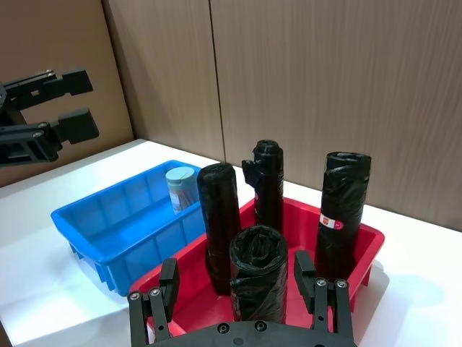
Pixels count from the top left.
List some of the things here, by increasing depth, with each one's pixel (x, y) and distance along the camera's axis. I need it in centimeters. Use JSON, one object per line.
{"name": "black plastic bag roll", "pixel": [258, 254], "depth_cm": 18.7}
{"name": "black plastic bag roll", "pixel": [216, 183], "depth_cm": 28.7}
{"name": "black plastic bag roll", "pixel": [346, 175], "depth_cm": 28.9}
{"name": "red plastic bin", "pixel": [198, 306], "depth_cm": 33.9}
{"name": "black plastic bag roll", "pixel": [265, 173], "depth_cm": 35.6}
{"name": "blue plastic bin", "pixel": [124, 230], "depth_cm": 48.9}

